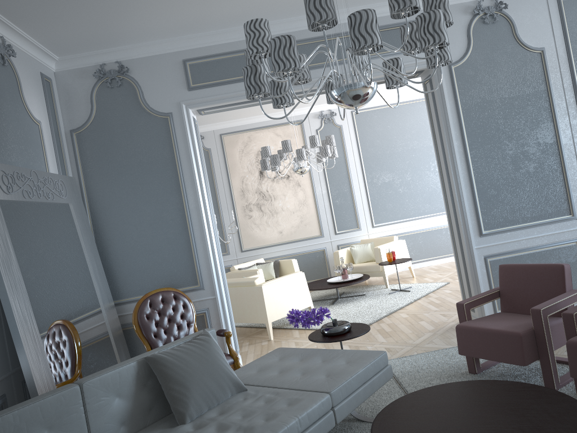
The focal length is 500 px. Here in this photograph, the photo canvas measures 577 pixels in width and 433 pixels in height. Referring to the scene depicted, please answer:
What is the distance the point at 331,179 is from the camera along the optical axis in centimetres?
771

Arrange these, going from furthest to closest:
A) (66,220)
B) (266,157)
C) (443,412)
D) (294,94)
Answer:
(266,157) > (66,220) > (443,412) > (294,94)

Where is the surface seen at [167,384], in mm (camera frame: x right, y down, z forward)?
(-558, 814, 2306)

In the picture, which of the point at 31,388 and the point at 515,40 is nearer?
the point at 31,388

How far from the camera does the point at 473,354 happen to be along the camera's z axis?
2.97 metres

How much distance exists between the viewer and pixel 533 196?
412 cm

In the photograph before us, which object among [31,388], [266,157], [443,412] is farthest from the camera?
[266,157]

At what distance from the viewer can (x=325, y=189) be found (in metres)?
7.71

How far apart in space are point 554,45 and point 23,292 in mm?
4297

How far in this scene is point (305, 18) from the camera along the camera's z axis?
402 centimetres

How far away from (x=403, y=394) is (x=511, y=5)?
3.22 metres

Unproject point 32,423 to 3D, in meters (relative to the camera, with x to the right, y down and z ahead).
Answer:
(-1.00, 0.84, 1.95)

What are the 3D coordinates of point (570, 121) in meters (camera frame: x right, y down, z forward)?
(2.33, -0.71, 4.13)

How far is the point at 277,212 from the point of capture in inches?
302

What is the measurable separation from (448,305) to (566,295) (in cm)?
223

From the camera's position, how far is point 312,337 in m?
3.27

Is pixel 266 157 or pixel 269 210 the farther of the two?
pixel 269 210

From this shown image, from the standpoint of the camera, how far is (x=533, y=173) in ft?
13.5

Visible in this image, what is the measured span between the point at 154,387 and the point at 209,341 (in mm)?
338

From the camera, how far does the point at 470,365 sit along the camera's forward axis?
10.4ft

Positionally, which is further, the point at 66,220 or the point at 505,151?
the point at 505,151

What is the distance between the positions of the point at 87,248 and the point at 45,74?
4.49ft

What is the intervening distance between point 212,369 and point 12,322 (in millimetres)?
1023
